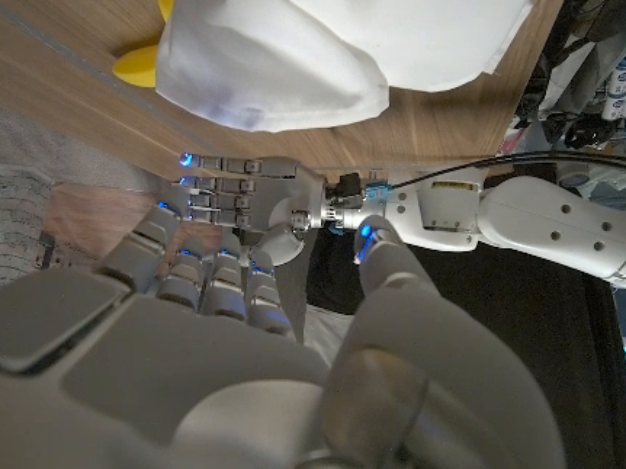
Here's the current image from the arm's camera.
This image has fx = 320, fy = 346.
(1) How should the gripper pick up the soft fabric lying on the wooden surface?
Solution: Pinch a loose fold or edge gently between the fingers and lift slowly so it doesn't drag other things along.
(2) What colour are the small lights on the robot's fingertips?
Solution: The fingertip lights are blue.
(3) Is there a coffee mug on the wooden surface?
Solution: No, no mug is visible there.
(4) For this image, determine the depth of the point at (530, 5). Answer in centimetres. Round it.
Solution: 23 centimeters.
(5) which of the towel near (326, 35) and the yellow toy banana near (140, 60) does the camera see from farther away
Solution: The yellow toy banana.
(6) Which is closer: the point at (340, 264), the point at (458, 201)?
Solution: The point at (458, 201).
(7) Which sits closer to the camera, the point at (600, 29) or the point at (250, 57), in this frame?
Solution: The point at (250, 57).
